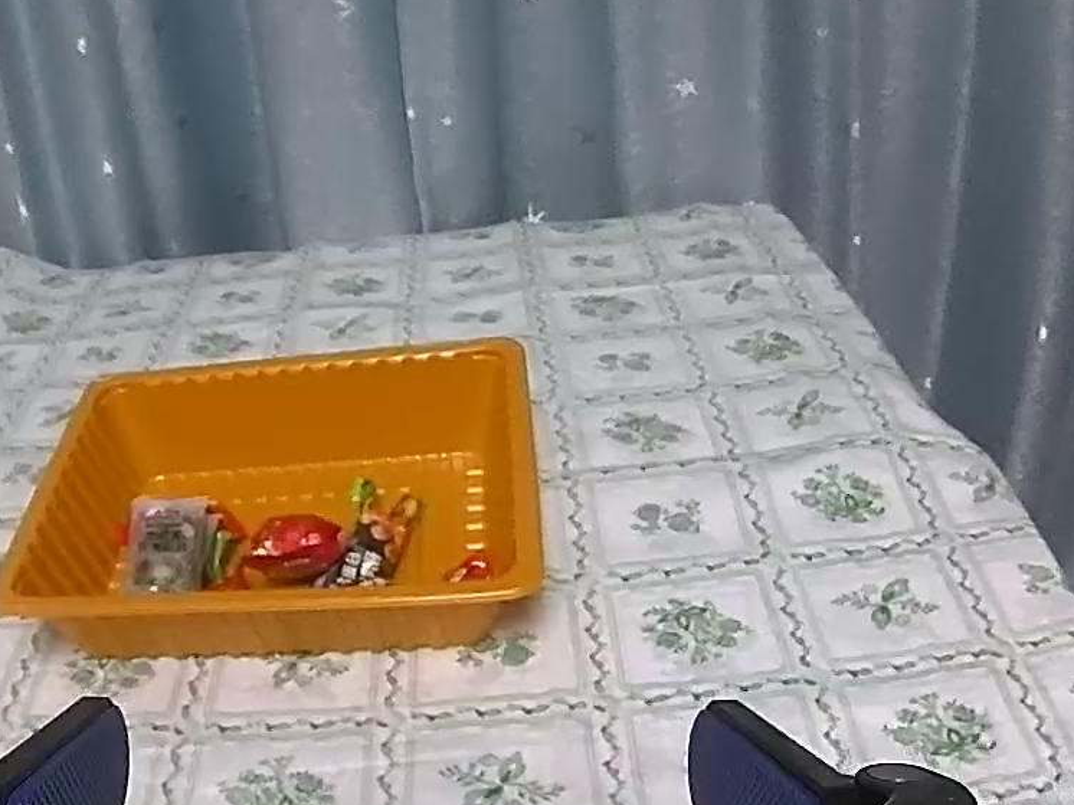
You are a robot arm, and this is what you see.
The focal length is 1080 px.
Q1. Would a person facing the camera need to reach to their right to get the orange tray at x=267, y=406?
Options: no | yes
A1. yes

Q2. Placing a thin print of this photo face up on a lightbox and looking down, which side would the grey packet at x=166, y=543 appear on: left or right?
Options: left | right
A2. left

